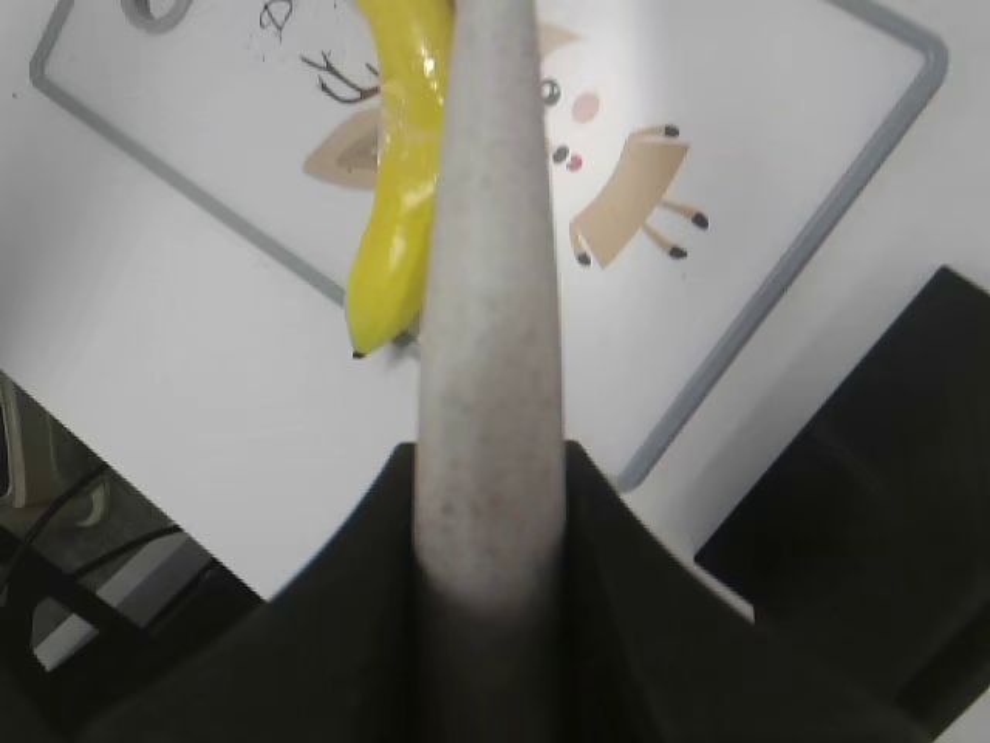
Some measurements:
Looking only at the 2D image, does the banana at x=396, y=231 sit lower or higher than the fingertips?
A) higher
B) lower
A
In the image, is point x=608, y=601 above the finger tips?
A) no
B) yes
A
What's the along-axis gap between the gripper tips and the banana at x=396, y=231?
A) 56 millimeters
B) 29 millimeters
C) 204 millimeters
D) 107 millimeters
C
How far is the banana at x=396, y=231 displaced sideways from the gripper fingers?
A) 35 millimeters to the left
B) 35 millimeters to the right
A
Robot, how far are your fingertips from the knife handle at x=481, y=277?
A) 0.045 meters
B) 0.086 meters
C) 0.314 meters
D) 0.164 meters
A
